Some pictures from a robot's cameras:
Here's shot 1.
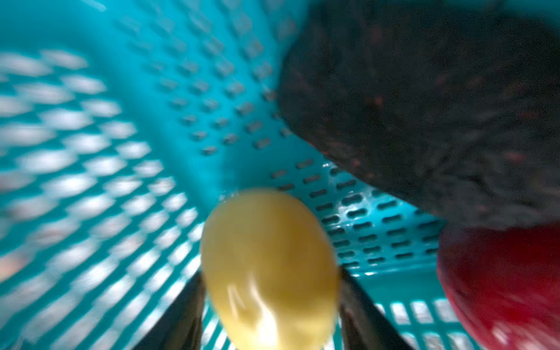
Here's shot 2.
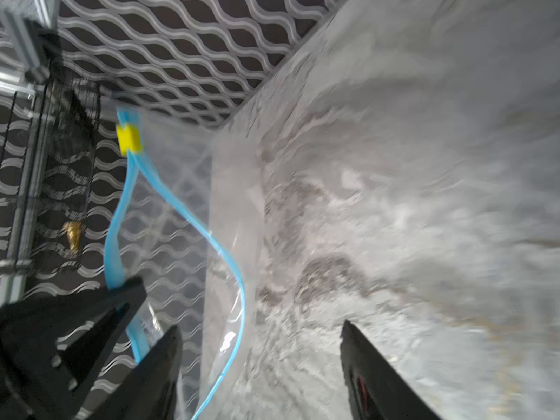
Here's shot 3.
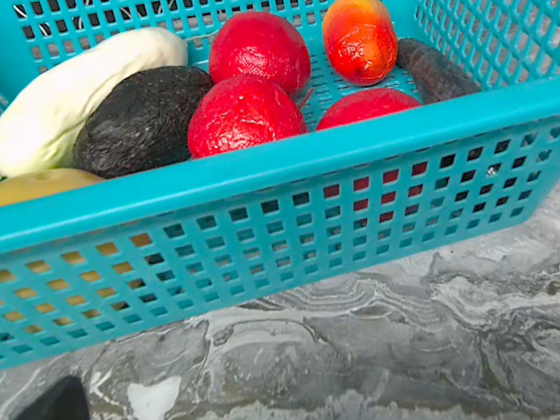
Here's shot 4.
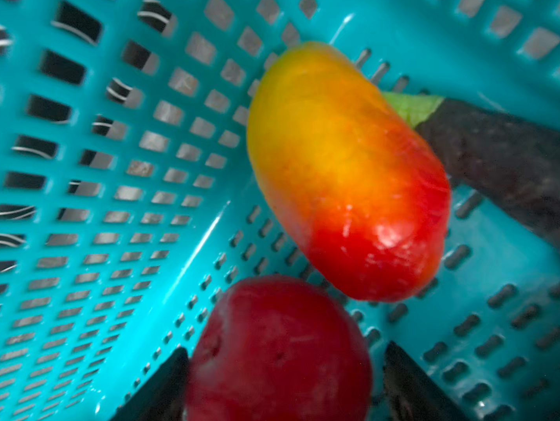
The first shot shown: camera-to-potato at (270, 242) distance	7.7 centimetres.
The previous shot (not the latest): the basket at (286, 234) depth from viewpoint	18.7 centimetres.
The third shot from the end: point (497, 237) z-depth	17.6 centimetres.
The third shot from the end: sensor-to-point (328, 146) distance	30.9 centimetres.
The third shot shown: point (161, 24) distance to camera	34.9 centimetres.
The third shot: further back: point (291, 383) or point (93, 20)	Point (93, 20).
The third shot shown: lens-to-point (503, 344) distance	20.5 centimetres.
